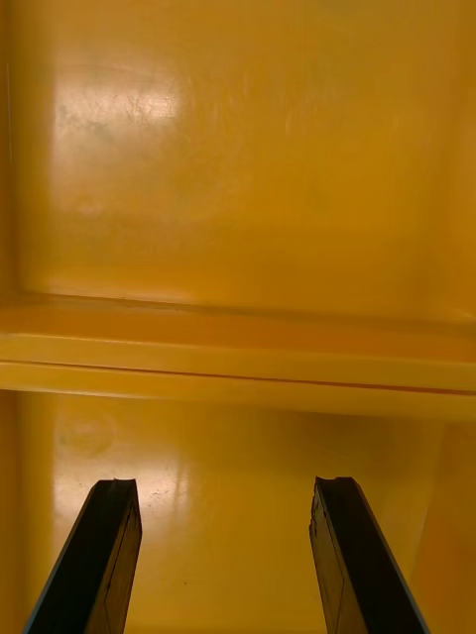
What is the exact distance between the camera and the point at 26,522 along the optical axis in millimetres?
285

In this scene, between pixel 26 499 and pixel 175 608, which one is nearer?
pixel 26 499

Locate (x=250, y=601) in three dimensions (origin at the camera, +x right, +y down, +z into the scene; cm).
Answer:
(1.7, 23.3, 30.4)

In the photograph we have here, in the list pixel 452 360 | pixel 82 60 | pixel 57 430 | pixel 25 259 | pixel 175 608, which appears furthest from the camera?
pixel 175 608

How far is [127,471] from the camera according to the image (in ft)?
0.906

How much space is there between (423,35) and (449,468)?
0.277m

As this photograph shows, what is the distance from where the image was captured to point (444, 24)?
0.217 meters

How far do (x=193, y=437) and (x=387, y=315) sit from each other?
6.09 inches

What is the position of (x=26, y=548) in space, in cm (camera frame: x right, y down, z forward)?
(-15.2, 18.2, 29.0)

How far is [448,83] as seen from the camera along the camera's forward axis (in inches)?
8.80

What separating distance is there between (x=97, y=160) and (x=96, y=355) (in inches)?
4.63

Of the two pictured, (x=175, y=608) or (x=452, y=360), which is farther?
(x=175, y=608)

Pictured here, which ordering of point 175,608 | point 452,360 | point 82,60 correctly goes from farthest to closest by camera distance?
point 175,608 > point 82,60 > point 452,360

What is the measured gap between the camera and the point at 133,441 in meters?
0.270

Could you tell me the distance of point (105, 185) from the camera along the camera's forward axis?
232 mm

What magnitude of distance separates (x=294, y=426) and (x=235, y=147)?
187mm

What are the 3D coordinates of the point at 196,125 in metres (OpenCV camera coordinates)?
(-0.018, -0.106, 0.226)

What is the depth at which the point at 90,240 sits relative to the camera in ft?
0.786

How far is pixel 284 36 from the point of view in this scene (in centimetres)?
21.6

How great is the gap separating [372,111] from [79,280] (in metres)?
0.204

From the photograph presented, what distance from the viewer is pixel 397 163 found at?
0.233m

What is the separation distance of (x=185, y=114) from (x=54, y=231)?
0.106m

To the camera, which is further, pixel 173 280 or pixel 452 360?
pixel 173 280
